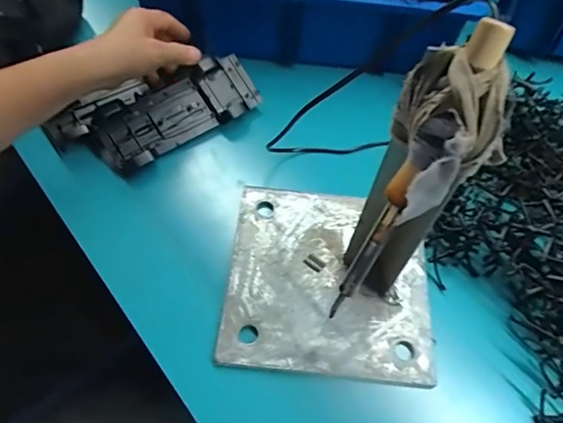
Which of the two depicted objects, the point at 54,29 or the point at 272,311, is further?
the point at 54,29

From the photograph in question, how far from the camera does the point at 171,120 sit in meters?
0.541

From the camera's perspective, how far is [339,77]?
2.089 feet

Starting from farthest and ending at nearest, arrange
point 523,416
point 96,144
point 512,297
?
point 96,144, point 512,297, point 523,416

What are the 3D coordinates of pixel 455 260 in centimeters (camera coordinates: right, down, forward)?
(17.6, 4.9, 46.6)

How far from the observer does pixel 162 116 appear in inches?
21.21

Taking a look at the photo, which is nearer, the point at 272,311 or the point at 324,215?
the point at 272,311

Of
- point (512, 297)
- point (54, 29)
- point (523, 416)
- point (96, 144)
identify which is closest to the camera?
point (523, 416)

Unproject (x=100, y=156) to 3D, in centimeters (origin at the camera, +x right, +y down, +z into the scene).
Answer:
(-20.7, -6.3, 52.5)

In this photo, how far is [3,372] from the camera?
0.817 meters

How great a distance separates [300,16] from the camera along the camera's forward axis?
0.578 metres

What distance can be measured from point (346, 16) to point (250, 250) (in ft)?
1.047

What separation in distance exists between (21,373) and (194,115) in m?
0.612

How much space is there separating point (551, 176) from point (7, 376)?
2.986 feet

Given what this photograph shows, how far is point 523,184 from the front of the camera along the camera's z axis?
0.508 meters

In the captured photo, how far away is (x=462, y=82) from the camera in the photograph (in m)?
0.250

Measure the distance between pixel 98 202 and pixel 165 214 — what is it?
7.5 cm

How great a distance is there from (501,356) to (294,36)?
458mm

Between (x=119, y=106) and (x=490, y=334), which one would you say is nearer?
(x=490, y=334)

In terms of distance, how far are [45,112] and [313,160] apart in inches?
11.67

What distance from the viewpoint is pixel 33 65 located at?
0.422 meters

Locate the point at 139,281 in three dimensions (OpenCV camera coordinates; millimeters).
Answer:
(-143, 71, 465)

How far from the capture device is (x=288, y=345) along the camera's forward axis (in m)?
0.415
